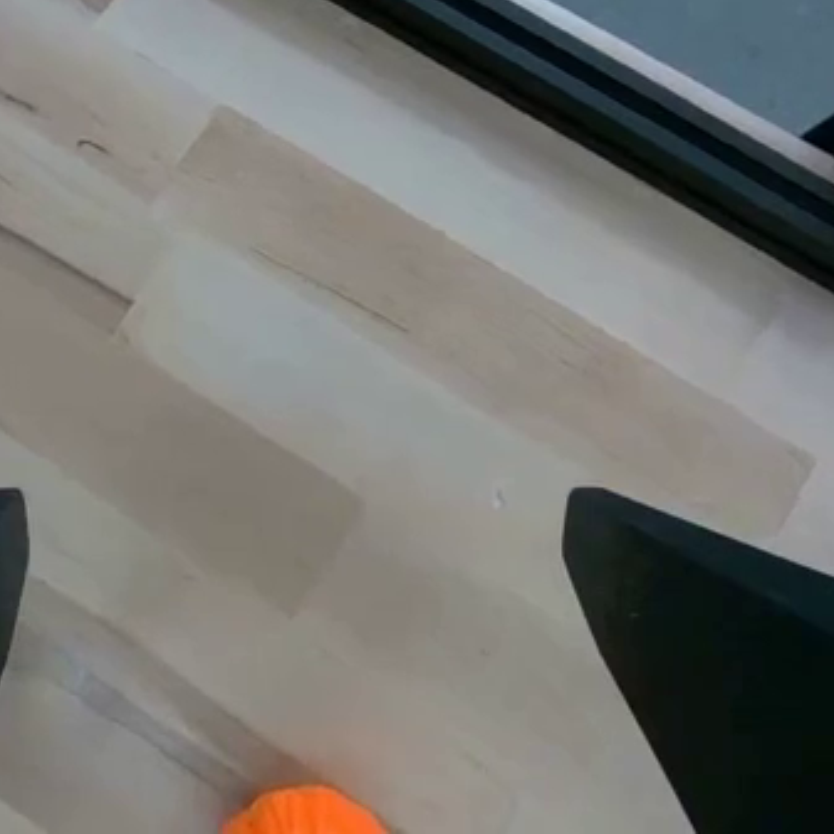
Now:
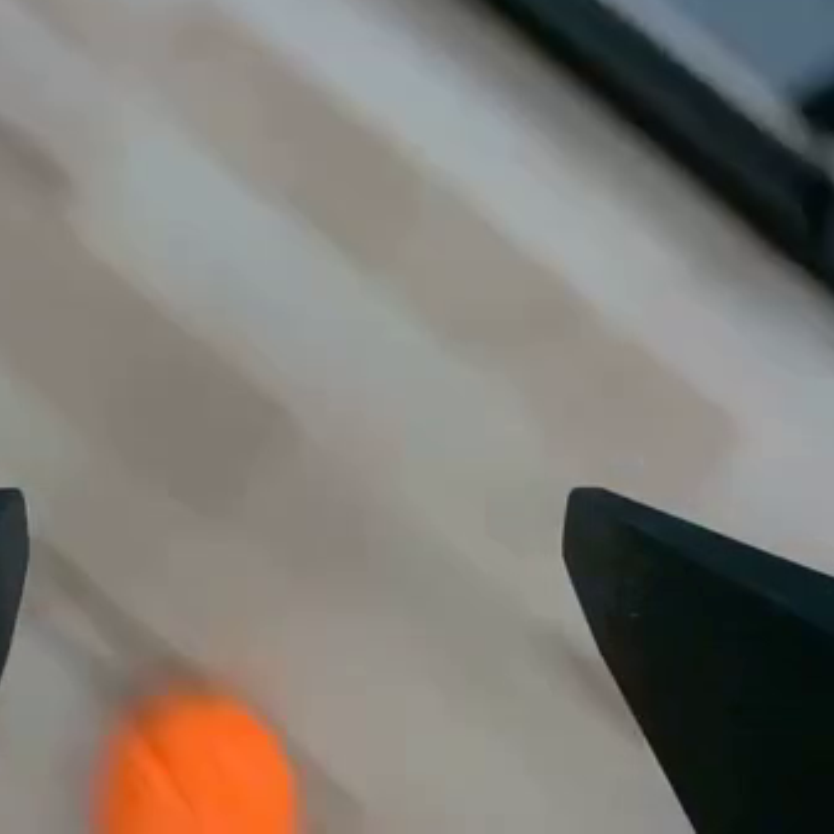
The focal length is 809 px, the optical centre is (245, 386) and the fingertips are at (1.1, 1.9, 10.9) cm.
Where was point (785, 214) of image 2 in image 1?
[831, 251]
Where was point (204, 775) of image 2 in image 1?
out of view
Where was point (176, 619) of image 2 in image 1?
[269, 709]
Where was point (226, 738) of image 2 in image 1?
[325, 819]
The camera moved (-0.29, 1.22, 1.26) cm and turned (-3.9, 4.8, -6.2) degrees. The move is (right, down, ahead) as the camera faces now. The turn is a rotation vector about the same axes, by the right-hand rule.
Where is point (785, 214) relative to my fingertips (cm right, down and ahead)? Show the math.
Same point in image 1: (831, 251)
Lens distortion: small
Corrected for the turn = (831, 251) rotated by (3.9, -4.8, 6.2) degrees = (752, 261)
Disparity in y = 261 - 214 = 47 px
Pixels from centre = 261 - 386 = -125 px
Depth = (focal length * move down - pixels from centre * move ahead) / disparity = (809 * 1.22 - (-125) * 1.26) / 47 = (986.98 - (-157.5)) / 47 = 1144.48 / 47 = 24.4 cm
Right of the camera ~ 16.5 cm
Down from the camera ~ -5.2 cm
From the fingertips = (right, down, depth) - fingertips = (16.5, -5.2, 24.4) - (1.1, 1.9, 10.9) = (15.4, -7.1, 13.5) cm
Between the fingers? no
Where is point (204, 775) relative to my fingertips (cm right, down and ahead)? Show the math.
Same point in image 1: out of view, so can't triangulate
Depth ~ 19.6 cm
Right of the camera = (x - centre x) * depth / focal length = (204 - 245) * 19.6 / 809 = -1.0 cm
Down from the camera = (y - centre y) * depth / focal length = (775 - 386) * 19.6 / 809 = 9.4 cm
From the fingertips = (right, down, depth) - fingertips = (-1.0, 9.4, 19.6) - (1.1, 1.9, 10.9) = (-2.1, 7.5, 8.7) cm
Between the fingers? no
